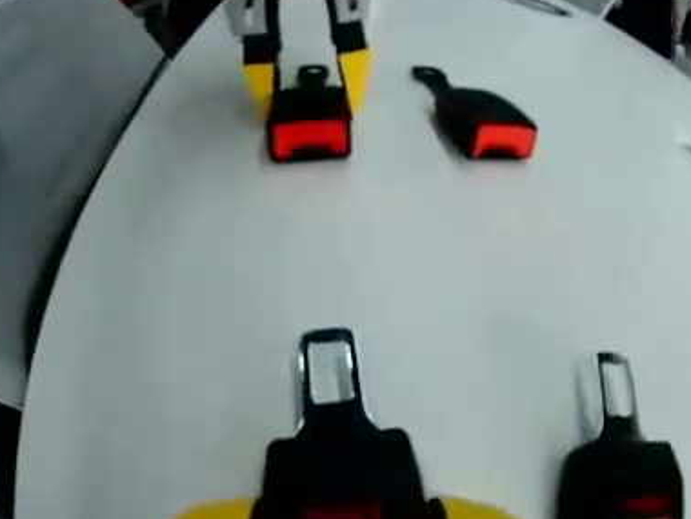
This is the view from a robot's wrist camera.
How much deeper does pixel x=46, y=286 sit in the image than pixel x=186, y=434? Answer in centimeters. Round it. 6 centimetres
Does pixel x=210, y=188 fall at a range of less than 10 centimetres from the camera? no
How far is pixel x=100, y=283 from where the picture was taken? Answer in centimeters. Round it. 18 centimetres
Give me the depth of pixel x=471, y=146. Answer in centimeters. Round it. 23 centimetres
How far does pixel x=375, y=215 lie from the point of view of this shot? Answer in centimeters. Round it. 21 centimetres
what is distance of pixel x=106, y=195 to the camera
Answer in centimeters. Round it. 23 centimetres
Next, the distance between pixel x=375, y=215 and pixel x=471, y=146. Answer in centimeters. Round it. 8 centimetres
